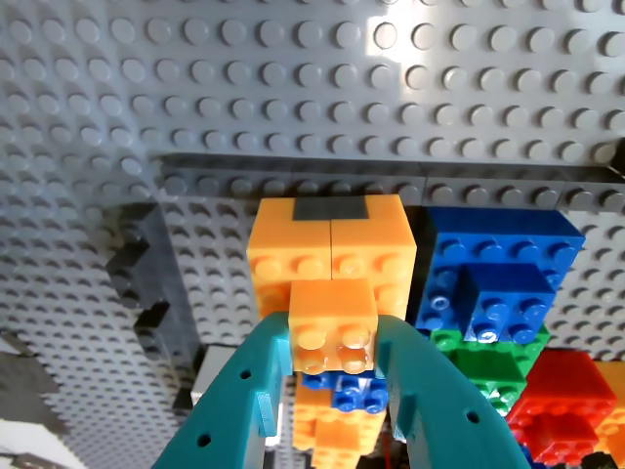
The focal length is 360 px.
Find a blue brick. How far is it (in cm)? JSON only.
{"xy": [502, 302], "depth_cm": 7.6}
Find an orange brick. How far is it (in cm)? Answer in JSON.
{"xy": [333, 317], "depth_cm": 6.8}
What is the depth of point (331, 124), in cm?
8.5
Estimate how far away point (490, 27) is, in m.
0.073
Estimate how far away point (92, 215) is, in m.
0.106
